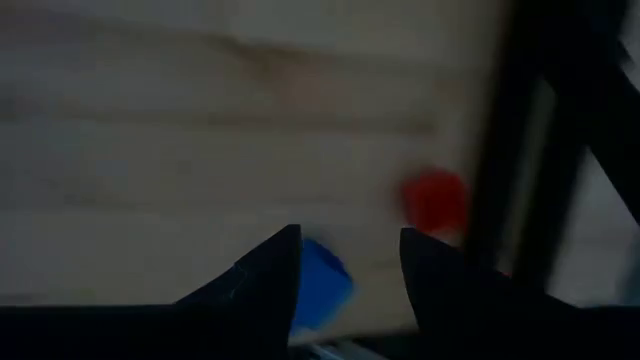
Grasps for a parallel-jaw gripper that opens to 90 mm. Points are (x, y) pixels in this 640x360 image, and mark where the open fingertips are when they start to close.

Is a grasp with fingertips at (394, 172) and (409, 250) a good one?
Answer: No

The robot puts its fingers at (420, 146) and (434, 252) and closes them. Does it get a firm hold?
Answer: Yes

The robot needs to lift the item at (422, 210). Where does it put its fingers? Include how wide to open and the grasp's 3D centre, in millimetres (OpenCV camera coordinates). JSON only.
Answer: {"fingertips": [[415, 154], [451, 240]], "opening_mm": 72, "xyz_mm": [74, 12, 216]}

